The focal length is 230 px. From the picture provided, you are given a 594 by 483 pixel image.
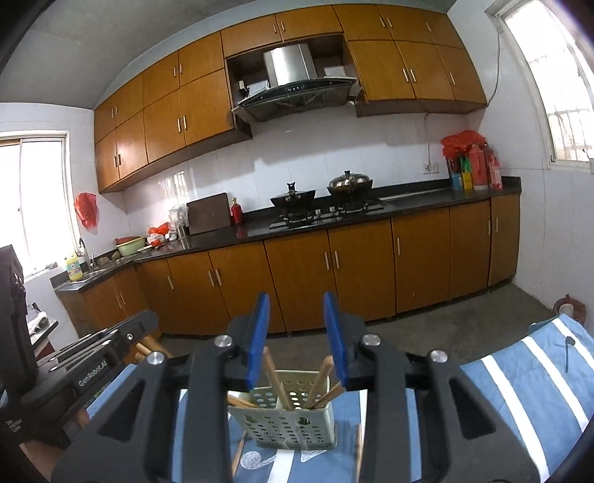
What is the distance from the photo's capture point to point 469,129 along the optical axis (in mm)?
1475

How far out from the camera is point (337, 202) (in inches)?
61.72

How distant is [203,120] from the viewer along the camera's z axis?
1.38 metres

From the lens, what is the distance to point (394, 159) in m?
1.66

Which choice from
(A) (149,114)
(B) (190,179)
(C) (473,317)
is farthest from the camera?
(B) (190,179)

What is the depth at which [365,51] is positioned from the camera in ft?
3.74

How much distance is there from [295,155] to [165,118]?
44.34 inches

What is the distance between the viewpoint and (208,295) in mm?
1481

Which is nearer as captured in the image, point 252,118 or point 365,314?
point 365,314

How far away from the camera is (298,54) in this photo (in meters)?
1.25

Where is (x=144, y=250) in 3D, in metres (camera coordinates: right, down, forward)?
(-1.369, 0.075, 1.736)

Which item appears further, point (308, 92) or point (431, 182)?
point (431, 182)

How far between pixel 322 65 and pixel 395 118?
775 millimetres

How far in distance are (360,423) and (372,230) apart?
110.5 cm

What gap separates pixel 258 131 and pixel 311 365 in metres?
1.77

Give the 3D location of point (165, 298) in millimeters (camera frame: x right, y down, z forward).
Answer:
(-1024, 438, 1542)

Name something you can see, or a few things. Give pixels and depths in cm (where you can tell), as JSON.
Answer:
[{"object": "dark spoon", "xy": [569, 341]}, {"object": "pale green perforated utensil holder", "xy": [286, 420], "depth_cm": 21.2}, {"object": "blue striped tablecloth", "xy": [520, 379]}]

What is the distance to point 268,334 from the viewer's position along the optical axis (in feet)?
5.22
